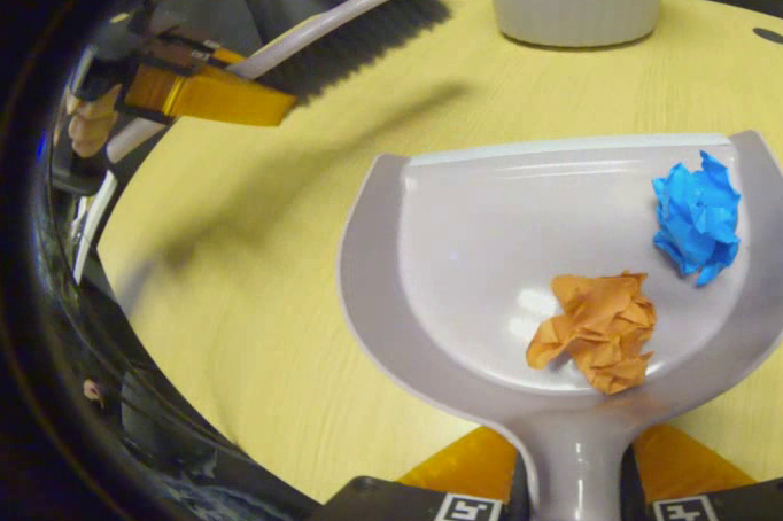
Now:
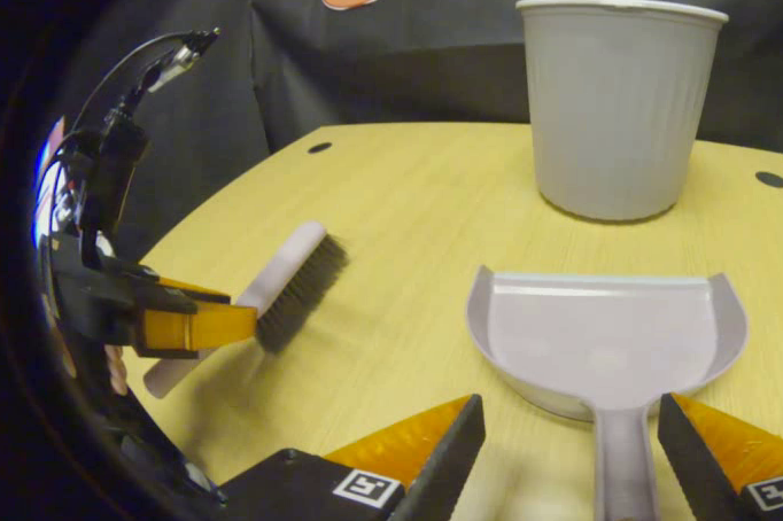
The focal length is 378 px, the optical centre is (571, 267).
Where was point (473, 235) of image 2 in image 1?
[414, 77]
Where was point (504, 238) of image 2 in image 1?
[441, 76]
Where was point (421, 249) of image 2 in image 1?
[365, 94]
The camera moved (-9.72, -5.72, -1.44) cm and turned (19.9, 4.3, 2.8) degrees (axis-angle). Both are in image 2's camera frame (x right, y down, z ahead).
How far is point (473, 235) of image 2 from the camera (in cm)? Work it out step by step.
Match in image 1: (414, 77)
Lens distortion: too large to triangulate
Depth ≈ 38.0 cm
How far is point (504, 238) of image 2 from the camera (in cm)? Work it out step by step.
Match in image 1: (441, 76)
Lens distortion: too large to triangulate
Depth ≈ 37.6 cm
